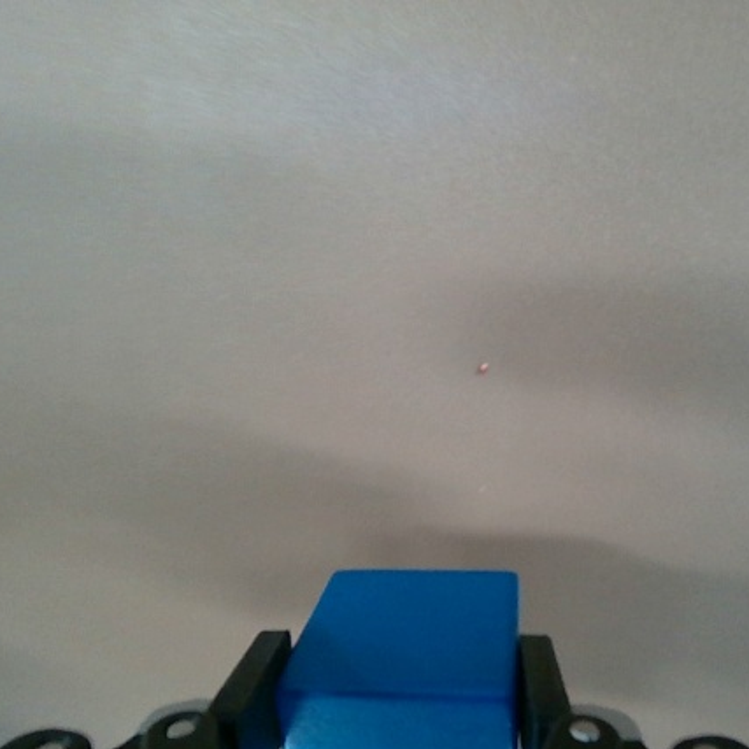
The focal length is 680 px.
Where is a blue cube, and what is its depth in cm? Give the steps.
Position in the image: (400, 702)
Opposite edges: (278, 706), (516, 706)
Span in the image = 516 - 278 = 238 px
Actual span: about 4.8 cm
Depth = focal length * actual span / span in the image = 680 * 4.8 / 238 = 13.7 cm
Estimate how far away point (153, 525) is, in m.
0.246
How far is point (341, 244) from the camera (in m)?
0.204
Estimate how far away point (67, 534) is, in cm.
25.3
